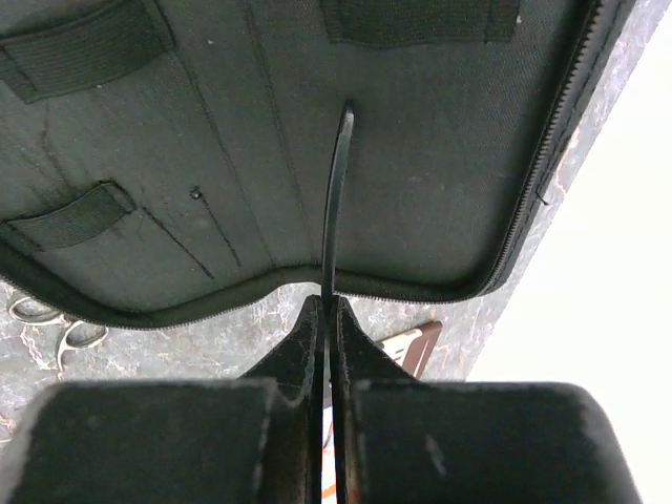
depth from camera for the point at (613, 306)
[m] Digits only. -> 0.488
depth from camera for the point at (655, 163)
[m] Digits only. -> 0.425
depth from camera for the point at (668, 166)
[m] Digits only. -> 0.417
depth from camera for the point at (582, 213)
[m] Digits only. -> 0.497
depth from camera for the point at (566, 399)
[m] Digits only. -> 0.034
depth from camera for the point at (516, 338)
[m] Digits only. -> 0.611
